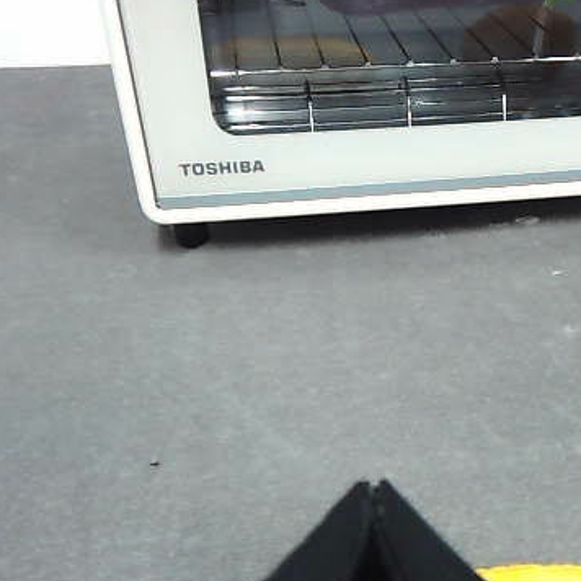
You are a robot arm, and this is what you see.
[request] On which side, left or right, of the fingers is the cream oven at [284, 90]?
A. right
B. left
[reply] B
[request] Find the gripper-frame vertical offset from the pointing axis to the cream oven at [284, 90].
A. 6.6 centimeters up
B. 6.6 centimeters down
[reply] A
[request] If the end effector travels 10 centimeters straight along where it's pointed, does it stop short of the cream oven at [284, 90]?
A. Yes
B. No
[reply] A
